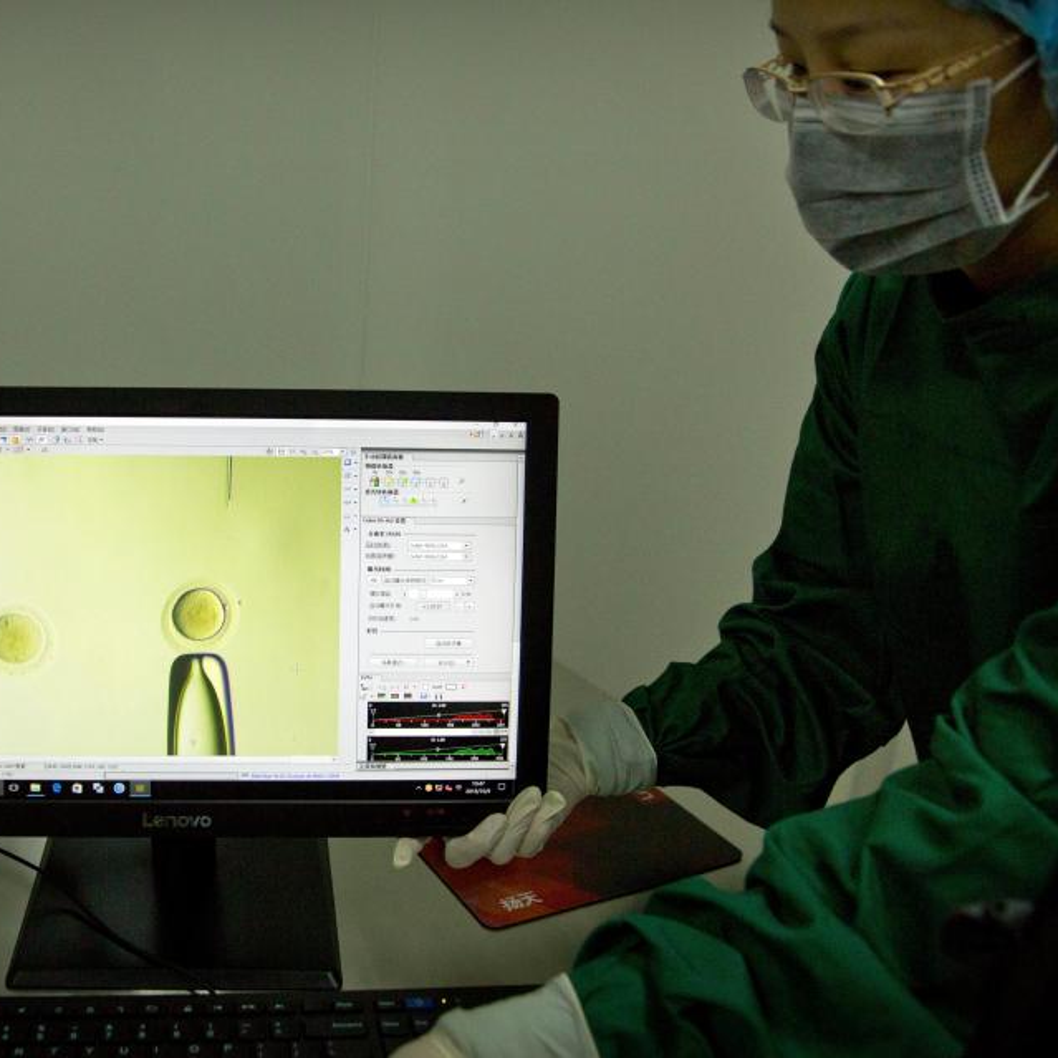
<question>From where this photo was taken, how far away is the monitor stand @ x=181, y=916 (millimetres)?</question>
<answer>It's roughly 975 millimetres from the lens.</answer>
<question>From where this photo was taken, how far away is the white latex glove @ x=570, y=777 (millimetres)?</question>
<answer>It's roughly 1032 millimetres from the lens.</answer>
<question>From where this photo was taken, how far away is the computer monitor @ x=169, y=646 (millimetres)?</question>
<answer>It's roughly 938 millimetres from the lens.</answer>
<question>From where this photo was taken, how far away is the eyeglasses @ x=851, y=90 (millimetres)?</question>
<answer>It's roughly 859 millimetres from the lens.</answer>
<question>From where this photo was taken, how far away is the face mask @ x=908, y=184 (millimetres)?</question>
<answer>It's roughly 867 millimetres from the lens.</answer>
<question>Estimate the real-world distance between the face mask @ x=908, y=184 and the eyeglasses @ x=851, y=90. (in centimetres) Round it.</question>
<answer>Somewhere around 6 centimetres.</answer>
